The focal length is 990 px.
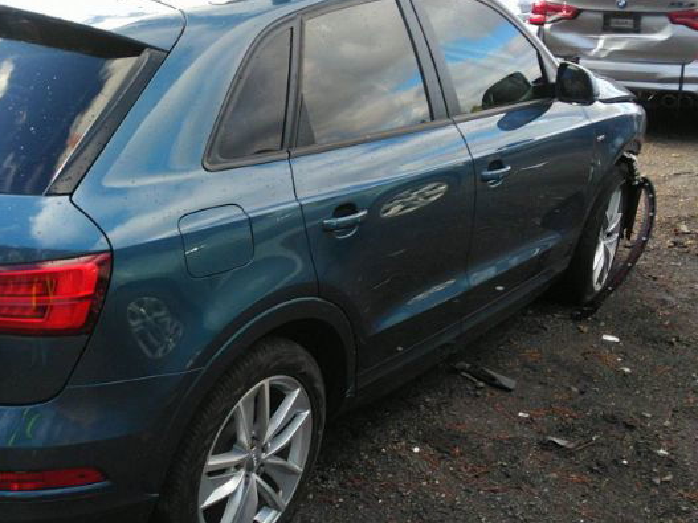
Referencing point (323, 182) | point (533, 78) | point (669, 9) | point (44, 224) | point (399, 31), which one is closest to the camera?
point (44, 224)

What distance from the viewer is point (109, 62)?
258 cm

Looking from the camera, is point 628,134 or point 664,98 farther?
point 664,98

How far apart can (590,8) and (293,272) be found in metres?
7.36

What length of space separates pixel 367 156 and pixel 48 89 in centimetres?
112

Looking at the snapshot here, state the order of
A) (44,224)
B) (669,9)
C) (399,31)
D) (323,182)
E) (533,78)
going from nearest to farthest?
(44,224) < (323,182) < (399,31) < (533,78) < (669,9)

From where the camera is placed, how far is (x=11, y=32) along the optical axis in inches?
104

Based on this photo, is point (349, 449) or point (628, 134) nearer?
point (349, 449)

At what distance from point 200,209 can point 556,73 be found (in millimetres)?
2522

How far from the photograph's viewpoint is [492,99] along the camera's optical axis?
4058 mm

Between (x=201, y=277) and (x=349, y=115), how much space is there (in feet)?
3.10

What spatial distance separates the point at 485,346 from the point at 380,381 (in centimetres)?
141

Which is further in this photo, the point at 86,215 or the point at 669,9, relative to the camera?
the point at 669,9

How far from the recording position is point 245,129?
2.82 m

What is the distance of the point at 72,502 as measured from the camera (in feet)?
7.86

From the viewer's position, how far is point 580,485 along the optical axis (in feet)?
12.2

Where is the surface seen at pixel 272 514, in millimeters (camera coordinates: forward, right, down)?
(3113, -245, 802)

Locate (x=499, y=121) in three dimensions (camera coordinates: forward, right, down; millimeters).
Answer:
(4043, 601, -565)

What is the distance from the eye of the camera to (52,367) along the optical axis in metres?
2.27

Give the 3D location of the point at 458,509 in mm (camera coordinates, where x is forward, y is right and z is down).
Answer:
(3489, 379, 865)

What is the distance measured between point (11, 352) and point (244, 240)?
0.72 meters

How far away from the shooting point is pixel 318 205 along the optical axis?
2962 mm

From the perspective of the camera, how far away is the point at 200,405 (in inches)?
104
